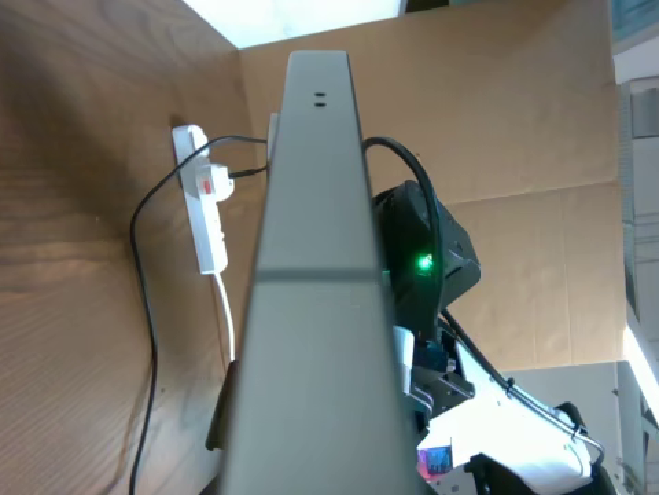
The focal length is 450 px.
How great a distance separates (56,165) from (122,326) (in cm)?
16.0

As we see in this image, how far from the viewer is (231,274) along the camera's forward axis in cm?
76.0

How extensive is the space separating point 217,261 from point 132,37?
0.995 feet

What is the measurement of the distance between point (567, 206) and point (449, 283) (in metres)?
0.849

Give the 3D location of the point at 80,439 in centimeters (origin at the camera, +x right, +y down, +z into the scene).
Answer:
(-20.0, 15.4, 35.5)

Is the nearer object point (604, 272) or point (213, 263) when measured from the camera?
point (213, 263)

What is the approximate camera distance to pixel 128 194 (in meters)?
0.474

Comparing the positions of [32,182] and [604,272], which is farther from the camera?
[604,272]

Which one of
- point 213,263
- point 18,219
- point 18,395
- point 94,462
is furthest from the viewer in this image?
point 213,263

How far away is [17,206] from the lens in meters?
0.323

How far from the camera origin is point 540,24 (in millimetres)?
892

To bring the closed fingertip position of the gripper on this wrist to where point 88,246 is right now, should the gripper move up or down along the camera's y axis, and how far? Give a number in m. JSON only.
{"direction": "up", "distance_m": 0.035}

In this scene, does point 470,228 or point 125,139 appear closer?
point 125,139

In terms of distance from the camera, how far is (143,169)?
514 millimetres

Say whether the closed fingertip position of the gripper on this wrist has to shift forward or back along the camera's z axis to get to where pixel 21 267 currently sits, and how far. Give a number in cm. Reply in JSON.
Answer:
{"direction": "forward", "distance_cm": 22.3}

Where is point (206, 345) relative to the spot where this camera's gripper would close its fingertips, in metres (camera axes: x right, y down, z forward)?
(-0.171, 0.103, 0.528)

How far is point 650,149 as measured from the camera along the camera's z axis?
2877mm

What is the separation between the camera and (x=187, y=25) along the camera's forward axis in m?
0.709

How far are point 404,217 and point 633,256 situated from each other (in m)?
3.450

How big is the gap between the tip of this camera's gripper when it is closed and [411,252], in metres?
0.153

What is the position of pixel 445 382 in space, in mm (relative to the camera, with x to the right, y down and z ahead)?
(78, 91, 300)

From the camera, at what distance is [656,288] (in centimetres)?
304.2

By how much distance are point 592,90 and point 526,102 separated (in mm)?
130

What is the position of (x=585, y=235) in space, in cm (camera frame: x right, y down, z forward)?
(56.3, -2.6, 97.4)

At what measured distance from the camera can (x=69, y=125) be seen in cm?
39.2

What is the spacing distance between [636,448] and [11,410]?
4.369 m

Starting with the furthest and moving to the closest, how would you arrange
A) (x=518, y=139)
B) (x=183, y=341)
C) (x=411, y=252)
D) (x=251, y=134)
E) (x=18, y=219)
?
1. (x=251, y=134)
2. (x=518, y=139)
3. (x=183, y=341)
4. (x=18, y=219)
5. (x=411, y=252)
